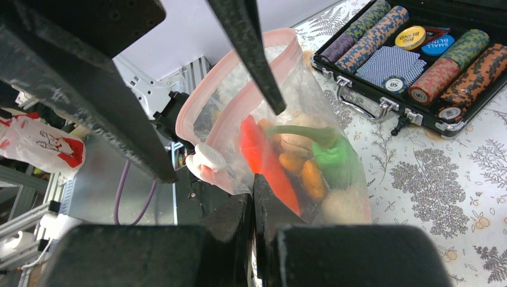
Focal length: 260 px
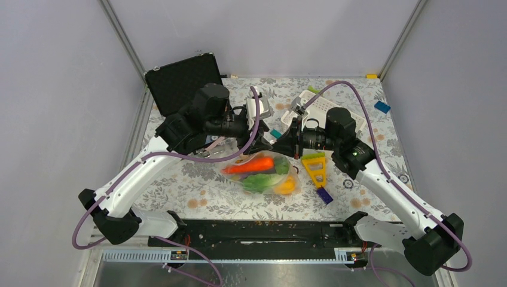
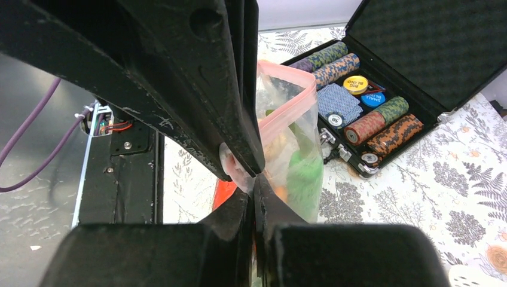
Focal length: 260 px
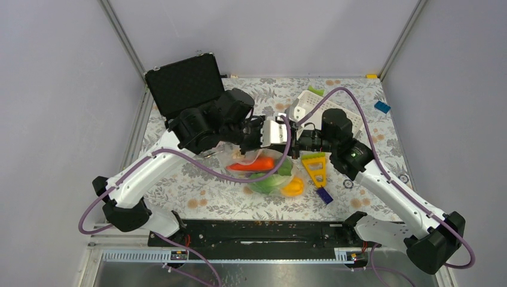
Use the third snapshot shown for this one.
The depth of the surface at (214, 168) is 12 cm.
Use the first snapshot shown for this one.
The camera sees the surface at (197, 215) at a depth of 50 cm.
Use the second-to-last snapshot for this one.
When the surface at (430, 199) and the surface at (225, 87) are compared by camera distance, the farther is the surface at (430, 199).
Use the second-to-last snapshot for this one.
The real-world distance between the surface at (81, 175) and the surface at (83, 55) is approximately 49 cm.
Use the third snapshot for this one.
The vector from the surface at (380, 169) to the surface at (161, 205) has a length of 38 cm.
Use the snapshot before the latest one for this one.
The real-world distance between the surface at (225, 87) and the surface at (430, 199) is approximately 50 cm.
